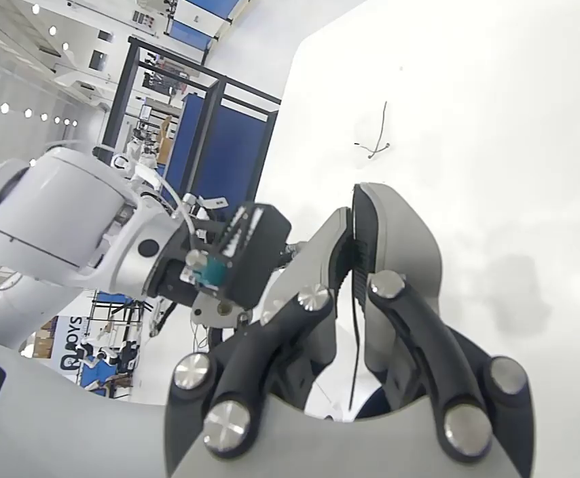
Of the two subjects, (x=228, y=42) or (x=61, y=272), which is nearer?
(x=61, y=272)

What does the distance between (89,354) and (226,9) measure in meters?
4.942

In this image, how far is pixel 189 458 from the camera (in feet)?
0.204

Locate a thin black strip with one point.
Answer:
(356, 340)

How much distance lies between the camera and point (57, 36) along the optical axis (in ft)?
17.347

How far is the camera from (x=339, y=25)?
68.0cm

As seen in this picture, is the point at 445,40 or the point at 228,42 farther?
the point at 228,42

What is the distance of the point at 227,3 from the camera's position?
14.472 ft

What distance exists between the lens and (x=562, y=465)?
223mm

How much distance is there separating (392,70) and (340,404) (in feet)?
1.643

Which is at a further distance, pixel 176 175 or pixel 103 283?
pixel 176 175

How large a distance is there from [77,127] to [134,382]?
4279 mm

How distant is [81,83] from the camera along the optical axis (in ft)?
18.212

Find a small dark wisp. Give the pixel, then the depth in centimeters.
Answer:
(382, 124), 48.4 centimeters

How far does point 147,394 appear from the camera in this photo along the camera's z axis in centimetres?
400.9

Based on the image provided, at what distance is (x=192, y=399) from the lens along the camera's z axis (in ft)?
0.238

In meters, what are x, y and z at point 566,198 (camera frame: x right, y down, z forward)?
(0.239, -0.034, 0.245)

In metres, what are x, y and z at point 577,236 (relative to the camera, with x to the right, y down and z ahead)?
(0.237, 0.000, 0.234)
